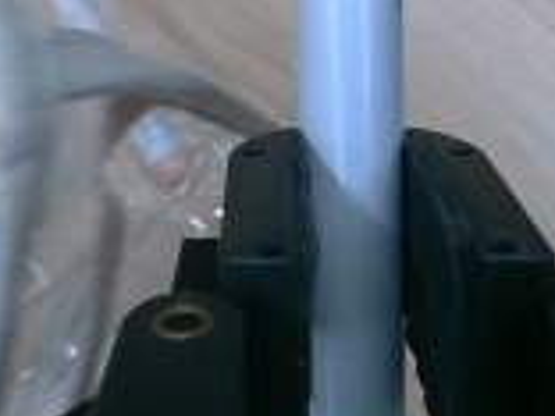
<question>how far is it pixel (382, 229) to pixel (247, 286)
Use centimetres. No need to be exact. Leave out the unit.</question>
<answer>3</answer>
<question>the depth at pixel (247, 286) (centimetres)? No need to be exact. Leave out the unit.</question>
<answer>7</answer>
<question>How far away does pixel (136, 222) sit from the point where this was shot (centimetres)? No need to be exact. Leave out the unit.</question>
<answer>30</answer>
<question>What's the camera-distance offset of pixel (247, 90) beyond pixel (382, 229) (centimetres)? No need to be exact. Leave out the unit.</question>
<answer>21</answer>
